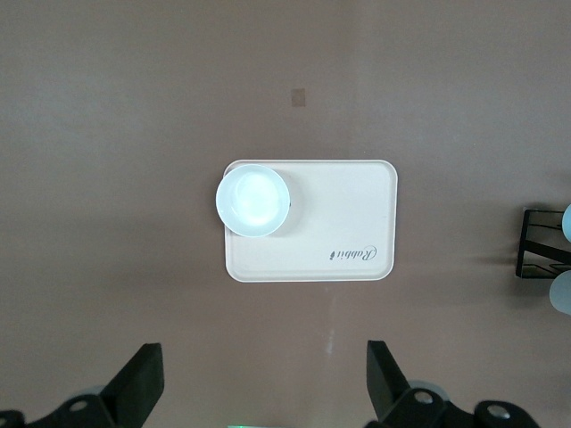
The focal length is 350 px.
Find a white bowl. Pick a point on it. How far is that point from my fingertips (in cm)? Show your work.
Where the fingertips would meet: pixel (266, 348), depth ~ 16.4 cm
White bowl: pixel (252, 193), depth ~ 59.4 cm
Ahead = object depth - fingertip depth = 59.4 - 16.4 = 43.0 cm
Right of the fingertips ~ -5.0 cm
Down from the fingertips ~ -10.3 cm
Distance = sqrt(ahead**2 + right**2 + down**2) = sqrt(43.0**2 + (-5.0)**2 + (-10.3)**2) = 44.5 cm
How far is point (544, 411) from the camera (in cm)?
70.5
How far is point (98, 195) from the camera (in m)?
0.602
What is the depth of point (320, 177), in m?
0.613
